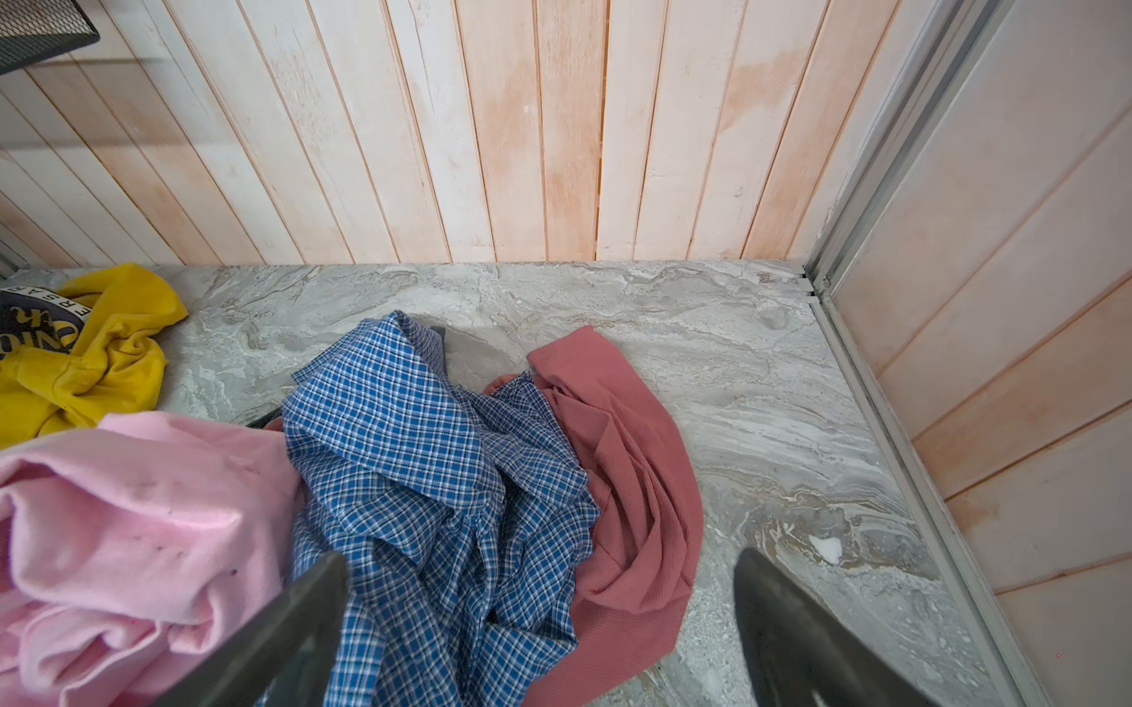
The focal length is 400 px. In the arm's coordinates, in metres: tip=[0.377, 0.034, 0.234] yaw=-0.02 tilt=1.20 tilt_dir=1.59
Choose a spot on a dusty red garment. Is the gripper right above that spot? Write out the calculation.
Dusty red garment: pixel (638, 572)
Going straight down, the gripper lands at: (562, 660)
Error right in the picture: about 0.050 m
Error up in the picture: about 0.042 m
Picture right, in the arm's axes = (cos(yaw), sin(yaw)) = (cos(-0.02), sin(-0.02)) = (1.000, -0.020)
Picture up, in the arm's axes = (-sin(yaw), cos(yaw)) = (0.020, 1.000)
Move = error right * picture right + error up * picture up = 0.050 * (1.000, -0.020) + 0.042 * (0.020, 1.000) = (0.051, 0.041) m
Target = tip + move = (0.377, 0.034) + (0.051, 0.041) = (0.428, 0.075) m
Length of the move = sqrt(0.051^2 + 0.041^2) = 0.065 m
Lined up (within 0.02 m)? 0.065 >= 0.02, so no
